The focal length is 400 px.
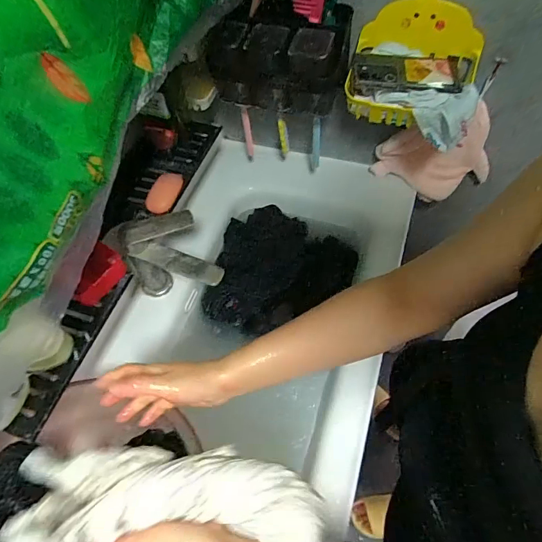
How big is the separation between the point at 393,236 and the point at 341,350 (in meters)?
0.447

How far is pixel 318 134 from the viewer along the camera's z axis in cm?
73.2

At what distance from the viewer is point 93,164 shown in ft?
1.299

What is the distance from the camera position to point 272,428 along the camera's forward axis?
66.7cm

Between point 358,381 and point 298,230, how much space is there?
0.363m

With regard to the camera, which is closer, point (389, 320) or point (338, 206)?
point (389, 320)

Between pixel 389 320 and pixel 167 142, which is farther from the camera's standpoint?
pixel 167 142

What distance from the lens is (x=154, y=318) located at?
75.3cm

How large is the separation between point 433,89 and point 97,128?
1.585ft

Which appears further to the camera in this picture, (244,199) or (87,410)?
(244,199)

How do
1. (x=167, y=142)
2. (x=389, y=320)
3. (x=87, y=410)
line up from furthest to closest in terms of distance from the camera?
(x=167, y=142), (x=87, y=410), (x=389, y=320)

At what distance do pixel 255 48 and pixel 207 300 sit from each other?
457 millimetres

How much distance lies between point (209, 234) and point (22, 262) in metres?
0.555

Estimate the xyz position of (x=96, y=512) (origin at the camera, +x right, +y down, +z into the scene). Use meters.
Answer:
(-0.153, 0.211, 0.357)

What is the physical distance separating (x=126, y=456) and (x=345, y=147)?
2.439 feet

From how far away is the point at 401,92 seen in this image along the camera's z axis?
60.6 cm

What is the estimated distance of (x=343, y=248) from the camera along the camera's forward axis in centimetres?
84.5

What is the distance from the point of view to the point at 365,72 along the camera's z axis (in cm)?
60.4

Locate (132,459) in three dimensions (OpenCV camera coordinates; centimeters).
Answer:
(-13.4, 18.3, 39.5)

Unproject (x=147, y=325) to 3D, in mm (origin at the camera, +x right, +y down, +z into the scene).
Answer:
(-229, 100, 746)

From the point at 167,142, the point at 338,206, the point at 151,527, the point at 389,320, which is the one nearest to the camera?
the point at 151,527

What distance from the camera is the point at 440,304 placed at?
1.328 ft

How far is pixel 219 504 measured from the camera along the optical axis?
356 millimetres
